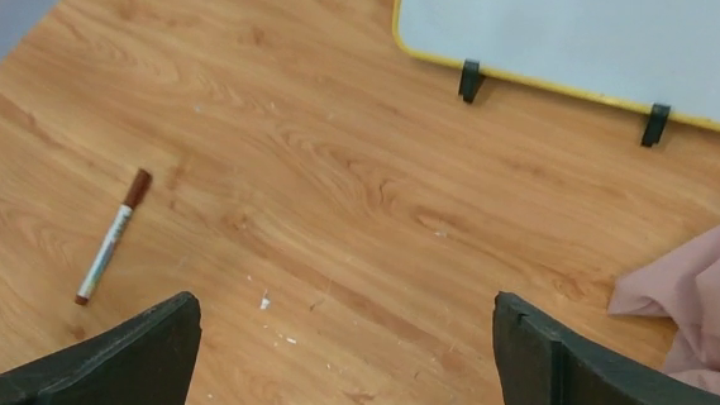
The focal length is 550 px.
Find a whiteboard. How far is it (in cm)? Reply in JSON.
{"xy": [716, 25], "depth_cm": 39.5}
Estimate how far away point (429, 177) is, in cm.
48.3
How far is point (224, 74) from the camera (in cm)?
57.6
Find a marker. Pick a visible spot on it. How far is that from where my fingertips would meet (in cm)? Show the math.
Where the fingertips would meet: at (345, 306), depth ≈ 14.9 cm
Marker: at (142, 180), depth ≈ 53.0 cm
Forward = object depth - fingertip depth = 53.0 - 14.9 = 38.1 cm
Right of the fingertips ≈ -21.4 cm
Down from the fingertips ≈ -7.3 cm
Distance = √(forward² + right² + down²) = √(38.1² + (-21.4)² + (-7.3)²) = 44.3 cm
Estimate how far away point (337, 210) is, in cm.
48.6
